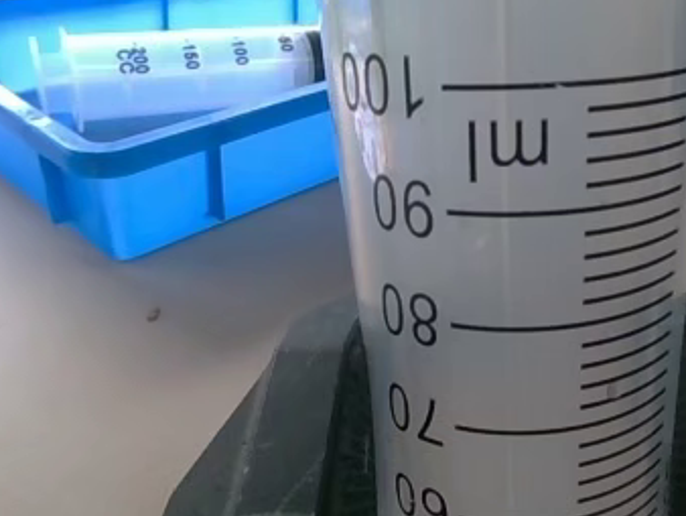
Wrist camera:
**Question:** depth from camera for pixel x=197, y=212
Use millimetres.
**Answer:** 344

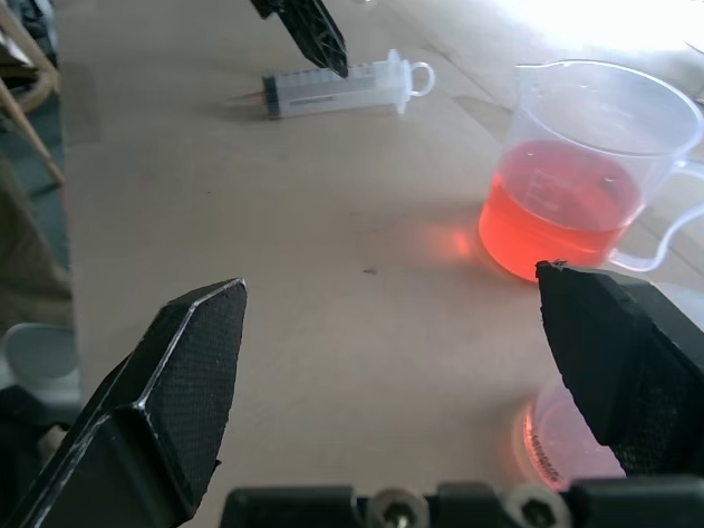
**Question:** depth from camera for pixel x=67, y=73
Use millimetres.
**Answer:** 399

